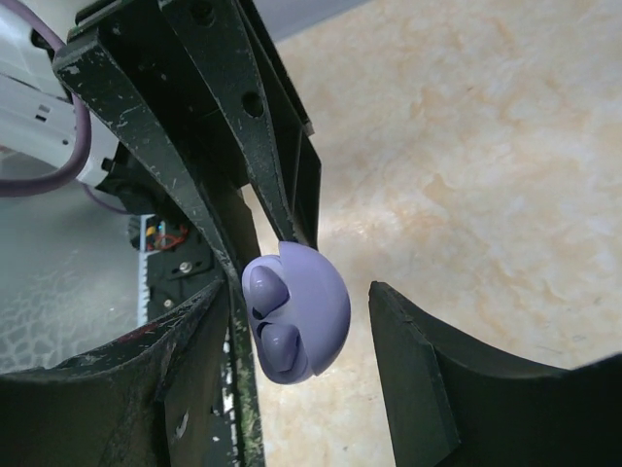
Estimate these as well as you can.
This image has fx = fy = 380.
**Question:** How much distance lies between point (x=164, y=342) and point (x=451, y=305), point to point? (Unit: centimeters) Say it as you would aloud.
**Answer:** Thirty-three centimetres

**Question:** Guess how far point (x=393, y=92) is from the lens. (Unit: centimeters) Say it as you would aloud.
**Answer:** Forty-eight centimetres

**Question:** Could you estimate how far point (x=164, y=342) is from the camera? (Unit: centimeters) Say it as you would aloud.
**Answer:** Nine centimetres

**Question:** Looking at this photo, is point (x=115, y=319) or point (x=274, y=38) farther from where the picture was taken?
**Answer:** Point (x=274, y=38)

